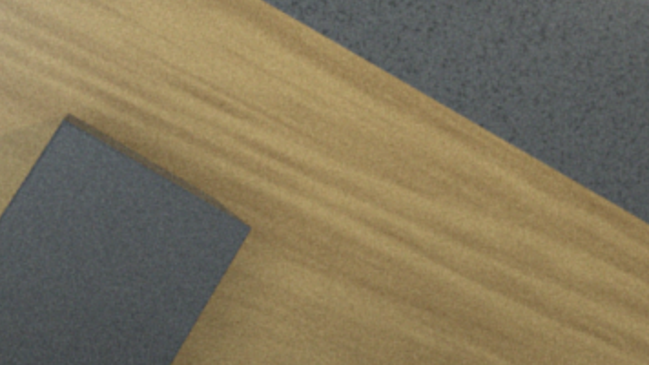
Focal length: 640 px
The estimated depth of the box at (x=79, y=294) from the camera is 0.174 m.
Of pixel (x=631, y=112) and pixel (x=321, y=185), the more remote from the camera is pixel (x=631, y=112).
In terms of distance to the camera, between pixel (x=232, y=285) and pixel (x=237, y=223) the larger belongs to pixel (x=232, y=285).
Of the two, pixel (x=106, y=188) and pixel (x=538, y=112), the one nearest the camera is pixel (x=106, y=188).
